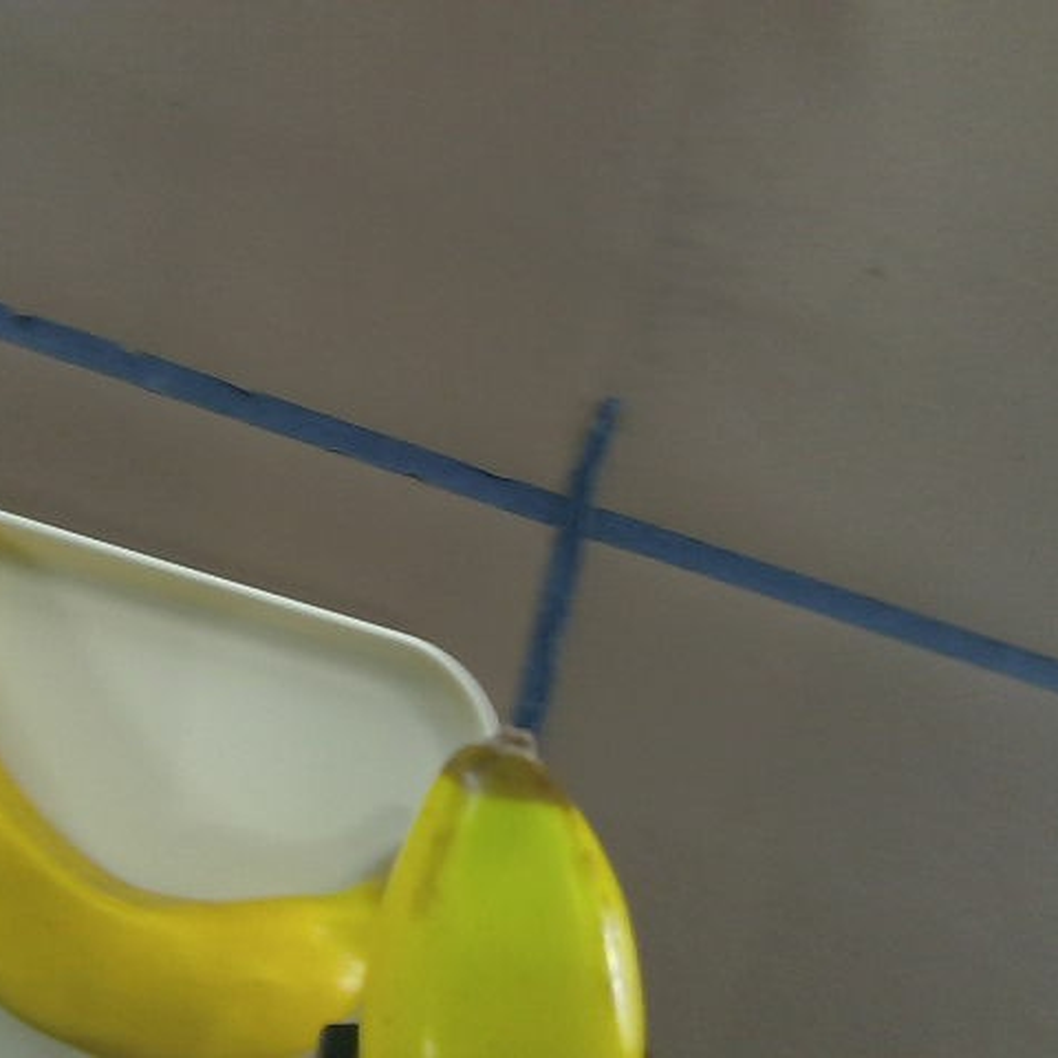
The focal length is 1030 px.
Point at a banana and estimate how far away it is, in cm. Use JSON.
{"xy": [503, 957], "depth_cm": 14.9}
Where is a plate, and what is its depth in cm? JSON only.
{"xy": [228, 739], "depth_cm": 27.5}
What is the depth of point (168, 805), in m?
0.270
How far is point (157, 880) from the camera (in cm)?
26.7
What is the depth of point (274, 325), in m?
0.291
